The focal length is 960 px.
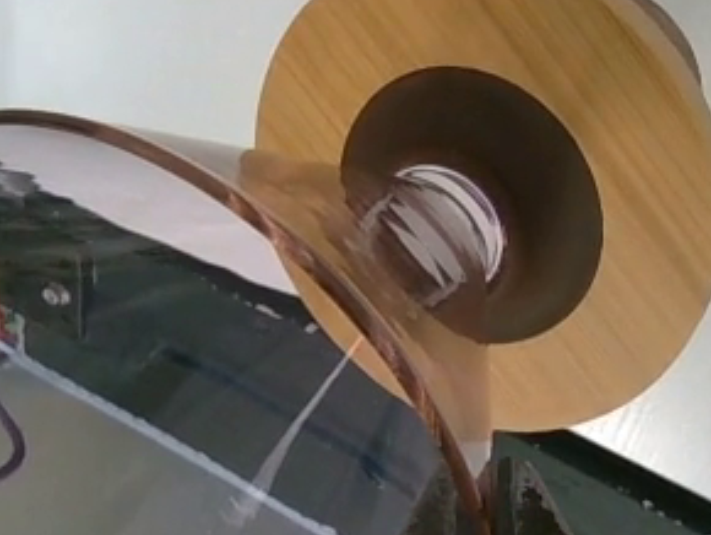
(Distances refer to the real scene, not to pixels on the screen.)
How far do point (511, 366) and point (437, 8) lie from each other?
0.289ft

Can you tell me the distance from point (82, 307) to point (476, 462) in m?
0.10

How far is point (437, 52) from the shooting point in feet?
0.72

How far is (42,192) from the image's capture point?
173 millimetres

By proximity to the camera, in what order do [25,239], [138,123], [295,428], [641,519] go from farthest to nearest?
1. [138,123]
2. [641,519]
3. [295,428]
4. [25,239]

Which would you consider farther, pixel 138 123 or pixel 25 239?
pixel 138 123

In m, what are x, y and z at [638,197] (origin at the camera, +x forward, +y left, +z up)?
(0.206, -0.062, 0.015)

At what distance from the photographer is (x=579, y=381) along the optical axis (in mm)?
233

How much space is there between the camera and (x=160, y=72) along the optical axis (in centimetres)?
46.4

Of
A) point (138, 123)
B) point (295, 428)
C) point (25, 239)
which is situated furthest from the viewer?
point (138, 123)

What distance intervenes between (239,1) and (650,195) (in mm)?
263

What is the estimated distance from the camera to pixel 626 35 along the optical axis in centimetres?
19.5

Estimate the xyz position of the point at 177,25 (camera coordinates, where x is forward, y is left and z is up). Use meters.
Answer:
(0.448, 0.076, 0.105)

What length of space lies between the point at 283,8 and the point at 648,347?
0.818 feet

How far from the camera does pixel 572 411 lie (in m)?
0.24

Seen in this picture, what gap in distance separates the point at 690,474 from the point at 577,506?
0.06 metres

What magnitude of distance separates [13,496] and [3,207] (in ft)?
0.18

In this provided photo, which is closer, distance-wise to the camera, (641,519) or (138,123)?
(641,519)

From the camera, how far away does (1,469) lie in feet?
0.62

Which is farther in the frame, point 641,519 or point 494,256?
point 641,519

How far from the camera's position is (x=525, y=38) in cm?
20.6

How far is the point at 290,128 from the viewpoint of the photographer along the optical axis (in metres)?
0.25

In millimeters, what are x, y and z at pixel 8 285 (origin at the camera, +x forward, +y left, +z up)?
(188, 63, -4)
